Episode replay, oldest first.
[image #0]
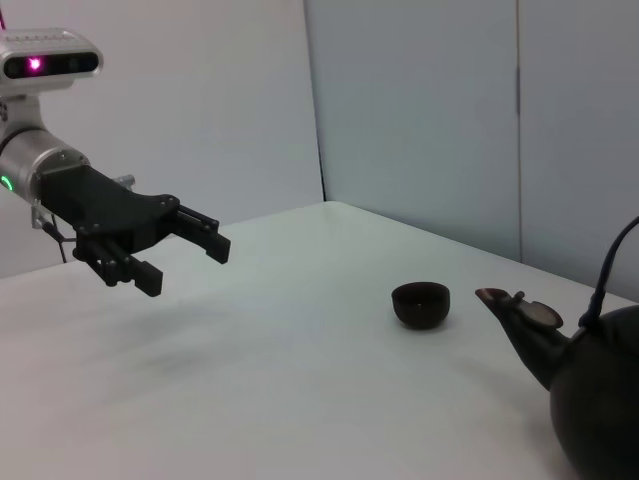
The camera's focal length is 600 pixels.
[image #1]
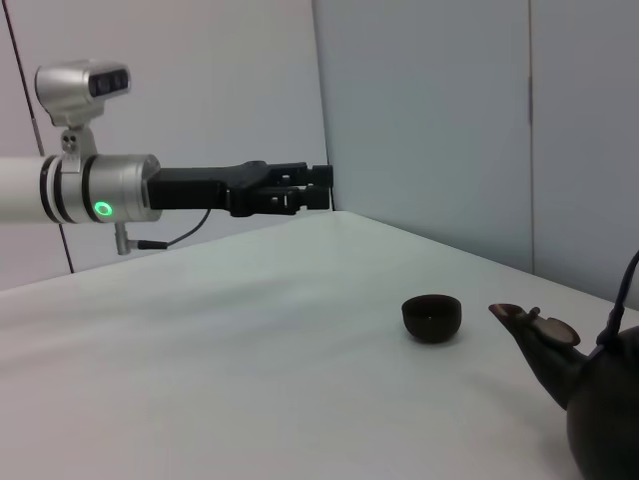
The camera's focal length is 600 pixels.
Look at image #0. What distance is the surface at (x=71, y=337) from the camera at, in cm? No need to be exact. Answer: Somewhere near 59 centimeters.
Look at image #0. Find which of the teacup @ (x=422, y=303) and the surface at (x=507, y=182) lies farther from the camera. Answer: Farther: the surface at (x=507, y=182)
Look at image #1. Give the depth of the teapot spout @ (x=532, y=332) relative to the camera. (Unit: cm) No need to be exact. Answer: Looks like 34 centimeters.
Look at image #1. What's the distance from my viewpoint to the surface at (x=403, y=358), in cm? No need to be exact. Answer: The camera is 50 centimeters from the surface at (x=403, y=358).
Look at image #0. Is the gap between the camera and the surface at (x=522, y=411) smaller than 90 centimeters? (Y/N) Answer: Y
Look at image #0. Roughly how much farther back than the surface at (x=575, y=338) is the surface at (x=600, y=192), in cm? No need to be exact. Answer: 24 centimeters more distance.
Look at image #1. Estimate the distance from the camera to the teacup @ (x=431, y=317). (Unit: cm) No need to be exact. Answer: Depth: 51 centimeters.
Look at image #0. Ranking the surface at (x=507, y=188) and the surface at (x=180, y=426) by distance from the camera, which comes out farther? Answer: I'd go with the surface at (x=507, y=188).
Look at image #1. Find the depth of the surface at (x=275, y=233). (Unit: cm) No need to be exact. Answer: Somewhere near 90 centimeters.
